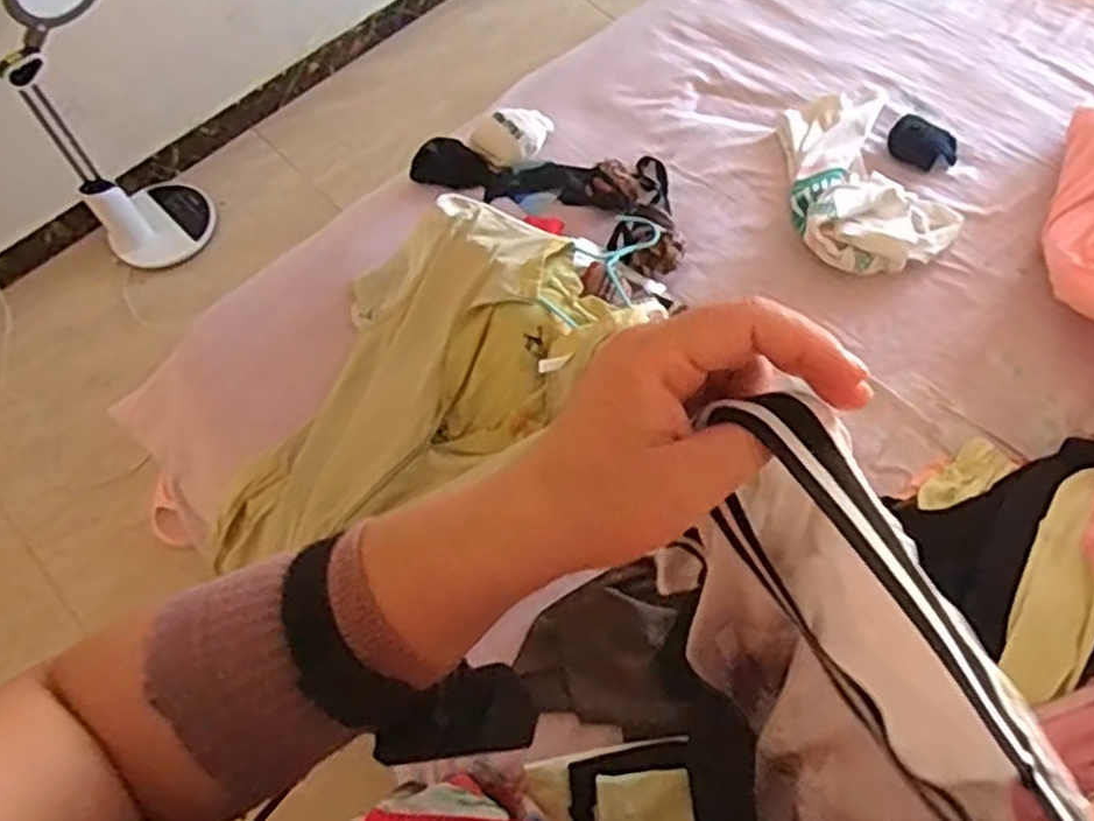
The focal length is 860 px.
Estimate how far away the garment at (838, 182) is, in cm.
115.3
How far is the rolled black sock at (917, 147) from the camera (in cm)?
121.1
